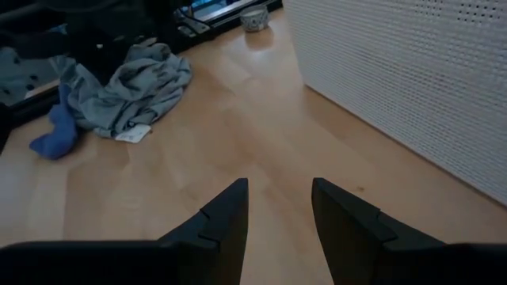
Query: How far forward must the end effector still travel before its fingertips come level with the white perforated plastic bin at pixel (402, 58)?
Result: 10 centimetres more.
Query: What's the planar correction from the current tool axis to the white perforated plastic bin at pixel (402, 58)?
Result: It's 10 centimetres right and 5 centimetres up in the gripper's frame.
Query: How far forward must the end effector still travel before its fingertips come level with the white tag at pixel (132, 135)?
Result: 25 centimetres more.
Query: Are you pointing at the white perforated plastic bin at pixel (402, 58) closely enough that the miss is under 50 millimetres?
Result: no
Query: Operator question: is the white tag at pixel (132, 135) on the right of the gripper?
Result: no
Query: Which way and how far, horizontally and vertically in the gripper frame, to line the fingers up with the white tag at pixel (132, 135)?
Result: The alignment correction needed for the white tag at pixel (132, 135) in the gripper's own frame is 19 centimetres left and 6 centimetres down.
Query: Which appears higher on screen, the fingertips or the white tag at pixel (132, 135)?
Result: The white tag at pixel (132, 135) is higher in the 2D image.
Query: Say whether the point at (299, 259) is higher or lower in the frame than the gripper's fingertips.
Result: The point at (299, 259) is lower in the frame.
